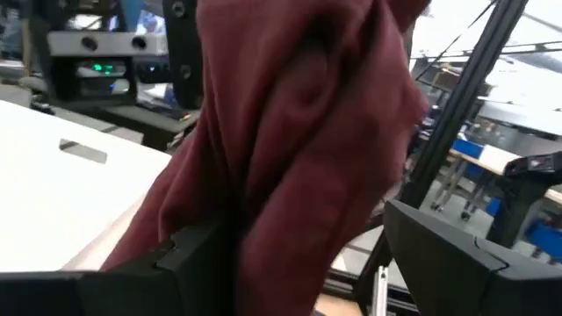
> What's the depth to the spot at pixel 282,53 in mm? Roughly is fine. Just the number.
70
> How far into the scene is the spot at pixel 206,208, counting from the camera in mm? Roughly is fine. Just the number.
93
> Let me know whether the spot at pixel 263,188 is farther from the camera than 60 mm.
Yep.
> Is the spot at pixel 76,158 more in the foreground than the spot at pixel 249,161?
Nope.
